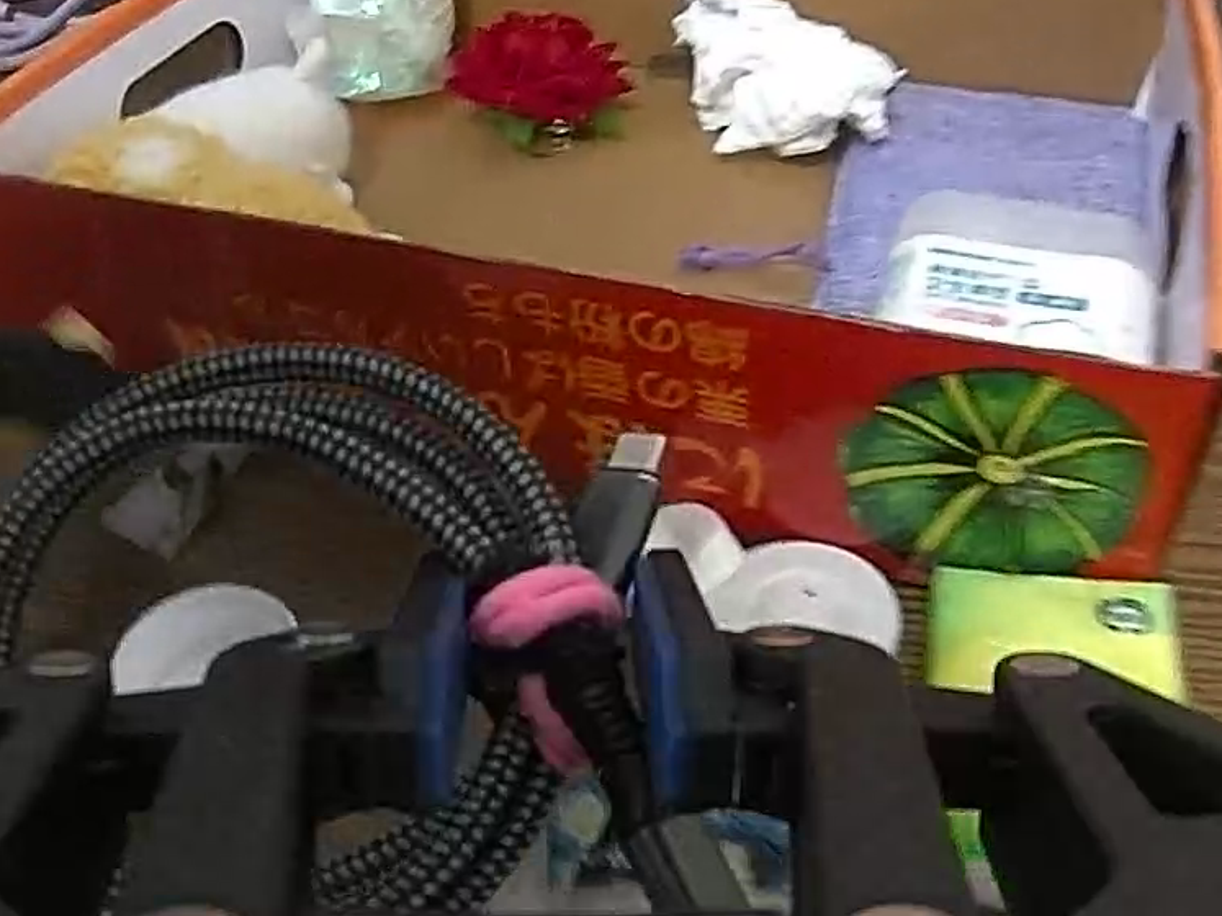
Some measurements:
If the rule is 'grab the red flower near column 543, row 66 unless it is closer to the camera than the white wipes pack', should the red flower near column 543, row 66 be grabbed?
Yes
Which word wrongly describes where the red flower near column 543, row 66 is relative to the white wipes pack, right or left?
Right
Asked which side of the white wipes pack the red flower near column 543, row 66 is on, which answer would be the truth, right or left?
Left
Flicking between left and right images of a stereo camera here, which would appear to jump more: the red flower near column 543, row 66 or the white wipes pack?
The white wipes pack
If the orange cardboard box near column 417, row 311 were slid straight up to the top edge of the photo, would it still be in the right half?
No
